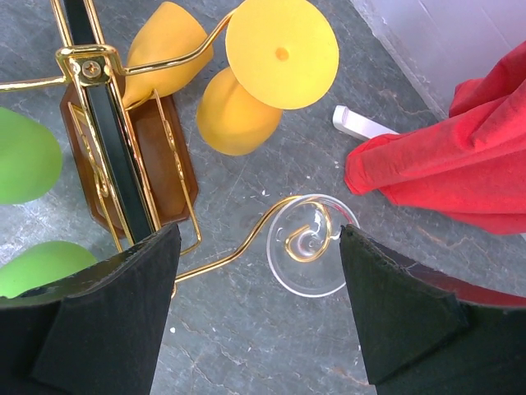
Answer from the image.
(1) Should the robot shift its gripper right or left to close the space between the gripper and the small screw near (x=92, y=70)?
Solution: left
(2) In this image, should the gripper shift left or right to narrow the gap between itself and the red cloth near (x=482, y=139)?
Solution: right
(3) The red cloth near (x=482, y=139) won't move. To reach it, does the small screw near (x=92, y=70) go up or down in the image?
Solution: down
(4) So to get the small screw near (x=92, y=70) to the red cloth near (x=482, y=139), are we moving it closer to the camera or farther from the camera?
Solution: farther
